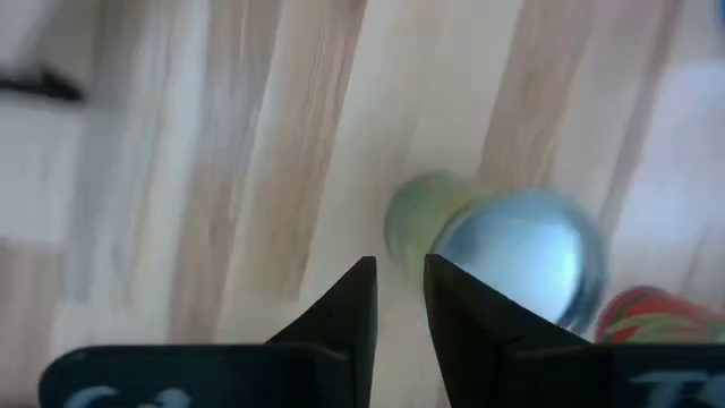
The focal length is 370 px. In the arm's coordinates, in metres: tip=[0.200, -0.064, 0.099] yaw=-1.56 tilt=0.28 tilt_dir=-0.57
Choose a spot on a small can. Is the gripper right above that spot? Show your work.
Small can: pixel (648, 316)
Spot straight below the gripper: (355, 219)
Gap right in the image: about 0.178 m
Gap up in the image: about -0.062 m
Image right, in the arm's axes = (cos(yaw), sin(yaw)) = (cos(-1.56), sin(-1.56)) = (0.011, -1.000)
Image up, in the arm's axes = (-sin(yaw), cos(yaw)) = (1.000, 0.011)
Move = gap right * image right + gap up * image up = 0.178 * (0.011, -1.000) + (-0.062) * (1.000, 0.011) = (-0.060, -0.179) m
New position = tip + move = (0.200, -0.064) + (-0.060, -0.179) = (0.140, -0.243) m
Distance to move = sqrt((-0.060)^2 + (-0.179)^2) = 0.189 m
Lined up (within 0.02 m)? 0.189 >= 0.02, so no
